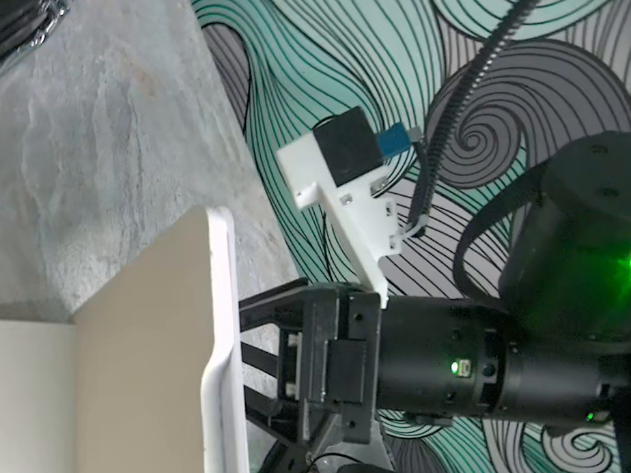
1. Would you say the point at column 238, row 471 lies more than 7.1 centimetres from where the camera is?
Yes
2. How much distance separates the camera from the point at column 283, row 418 (centimetres)? Tell me briefly.
It's about 20.9 centimetres away.
3. Taking depth into account, what's the distance between the point at column 609, row 391 and the point at column 227, row 196 (centimetres)? Tell me briefly.
It comes to 40.0 centimetres.
